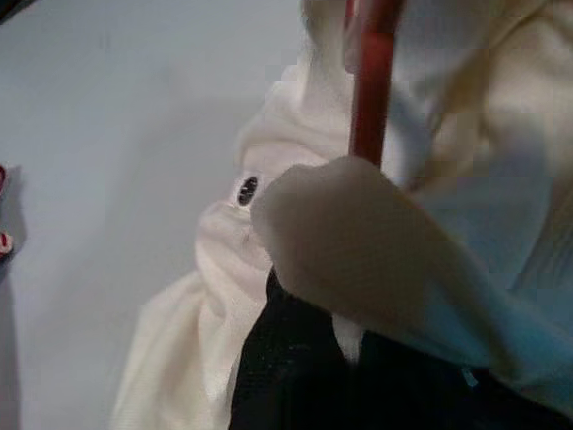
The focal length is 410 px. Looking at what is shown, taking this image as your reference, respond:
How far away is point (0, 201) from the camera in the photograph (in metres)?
0.36

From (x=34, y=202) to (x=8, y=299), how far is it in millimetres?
87

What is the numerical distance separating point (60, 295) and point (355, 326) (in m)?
0.26

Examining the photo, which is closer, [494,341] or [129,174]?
[494,341]

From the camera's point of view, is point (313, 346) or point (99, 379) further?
point (99, 379)

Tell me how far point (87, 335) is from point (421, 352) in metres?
0.22

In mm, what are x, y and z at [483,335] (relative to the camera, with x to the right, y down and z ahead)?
(31, 19, 61)

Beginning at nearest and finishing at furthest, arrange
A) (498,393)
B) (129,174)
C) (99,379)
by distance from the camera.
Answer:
(498,393), (99,379), (129,174)

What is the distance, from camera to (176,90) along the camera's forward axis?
0.33 m

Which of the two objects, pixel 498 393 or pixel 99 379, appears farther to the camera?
pixel 99 379

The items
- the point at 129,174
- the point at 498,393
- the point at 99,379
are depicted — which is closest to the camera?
the point at 498,393

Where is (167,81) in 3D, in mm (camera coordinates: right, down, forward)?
(-99, -111, 342)

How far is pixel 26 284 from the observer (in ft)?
0.92

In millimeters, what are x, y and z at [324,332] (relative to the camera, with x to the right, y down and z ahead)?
(6, 18, 61)

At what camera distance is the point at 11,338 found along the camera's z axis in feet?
0.85

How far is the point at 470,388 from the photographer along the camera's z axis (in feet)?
0.18

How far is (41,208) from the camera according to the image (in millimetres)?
324

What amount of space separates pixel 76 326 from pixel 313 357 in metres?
0.23

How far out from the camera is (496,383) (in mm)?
57

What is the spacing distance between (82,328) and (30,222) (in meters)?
0.13

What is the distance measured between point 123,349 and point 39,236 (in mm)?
145

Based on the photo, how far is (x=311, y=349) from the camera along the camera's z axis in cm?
5.8

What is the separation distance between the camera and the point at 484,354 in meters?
0.06
